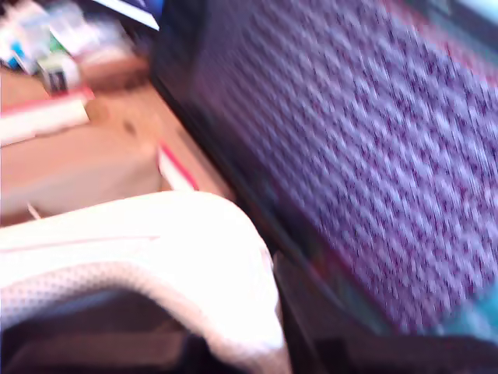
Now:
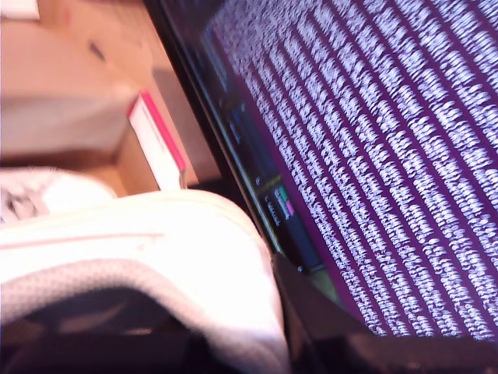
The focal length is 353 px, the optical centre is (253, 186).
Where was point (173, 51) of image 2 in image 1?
[177, 111]
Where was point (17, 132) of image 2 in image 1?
[88, 196]
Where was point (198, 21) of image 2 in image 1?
[185, 85]
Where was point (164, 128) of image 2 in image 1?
[181, 165]
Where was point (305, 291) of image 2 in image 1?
on the gripper
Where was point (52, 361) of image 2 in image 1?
on the gripper
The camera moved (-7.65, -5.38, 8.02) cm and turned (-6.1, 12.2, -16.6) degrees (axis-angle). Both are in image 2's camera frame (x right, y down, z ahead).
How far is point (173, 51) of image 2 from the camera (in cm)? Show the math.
Match in image 1: (177, 111)
Lens distortion: small
With the camera's turn undone = (177, 111) rotated by (6.1, -12.2, 16.6) degrees = (124, 32)
Disparity in x = 124 - 173 = -49 px
Pixels from centre = 124 - 253 = -129 px
Depth = (focal length * move right - pixels from centre * move ahead) / disparity = (353 * (-7.65) - (-129) * 8.02) / (-49) = (-2700.45 - (-1034.58)) / (-49) = -1665.87 / (-49) = 34.0 cm
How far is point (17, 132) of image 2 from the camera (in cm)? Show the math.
Match in image 1: (88, 196)
Lens distortion: small
With the camera's turn undone = (88, 196) rotated by (6.1, -12.2, 16.6) degrees = (-6, 91)
Disparity in y = 91 - 132 = -41 px
Pixels from centre = 91 - 186 = -95 px
Depth = (focal length * move down - pixels from centre * move ahead) / disparity = (353 * (-5.38) - (-95) * 8.02) / (-41) = (-1899.14 - (-761.9)) / (-41) = -1137.24 / (-41) = 27.7 cm
